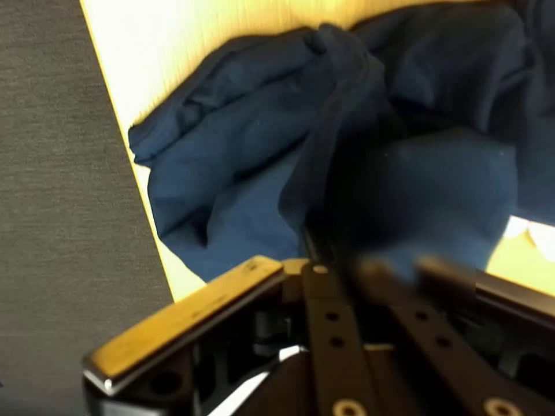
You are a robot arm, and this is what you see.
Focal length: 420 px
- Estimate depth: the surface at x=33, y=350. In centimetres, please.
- 195.1cm
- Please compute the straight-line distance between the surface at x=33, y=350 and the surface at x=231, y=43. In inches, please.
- 85.1in
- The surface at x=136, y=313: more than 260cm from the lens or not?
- nope
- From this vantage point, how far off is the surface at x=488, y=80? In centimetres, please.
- 22.5cm
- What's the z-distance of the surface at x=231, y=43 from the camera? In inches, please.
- 11.3in
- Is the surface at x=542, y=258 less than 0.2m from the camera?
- nope
